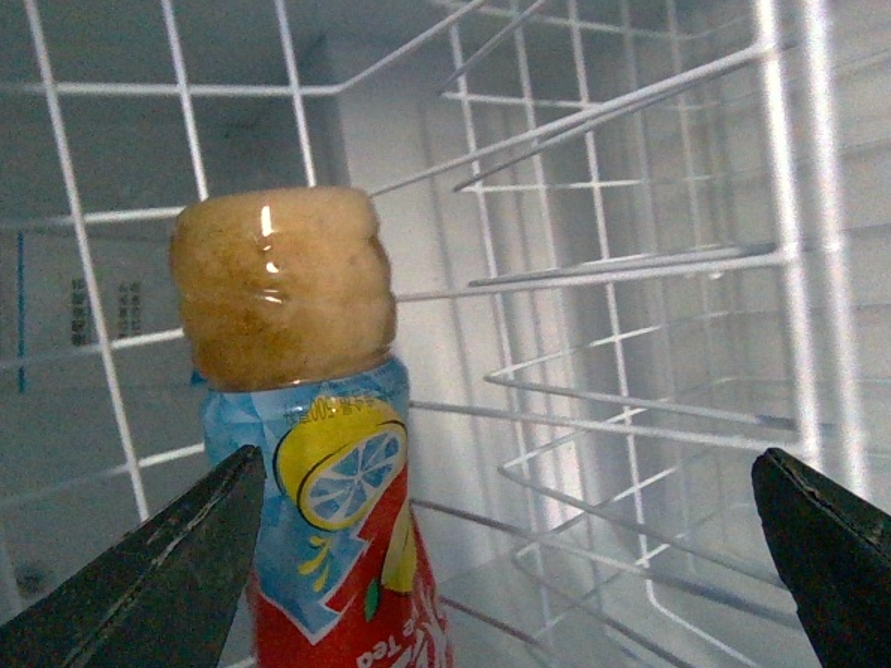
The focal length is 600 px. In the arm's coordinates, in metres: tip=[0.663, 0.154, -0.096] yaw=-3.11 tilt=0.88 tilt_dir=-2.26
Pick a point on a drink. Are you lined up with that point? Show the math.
Drink: pixel (313, 465)
Going straight down, the gripper lands at: (331, 441)
Offset right in the image ~ -0.004 m
Offset up in the image ~ -0.006 m
Image right, in the arm's axes = (cos(yaw), sin(yaw)) = (cos(-3.11), sin(-3.11)) = (-1.000, -0.032)
Image up, in the arm's axes = (-sin(yaw), cos(yaw)) = (0.032, -1.000)
Move = offset right * image right + offset up * image up = -0.004 * (-1.000, -0.032) + (-0.006) * (0.032, -1.000) = (0.004, 0.006) m
Target = tip + move = (0.663, 0.154) + (0.004, 0.006) = (0.667, 0.160) m
Distance to move = sqrt(0.004**2 + 0.006**2) = 0.007 m
Lined up (within 0.02 m)? 0.007 < 0.02, so yes
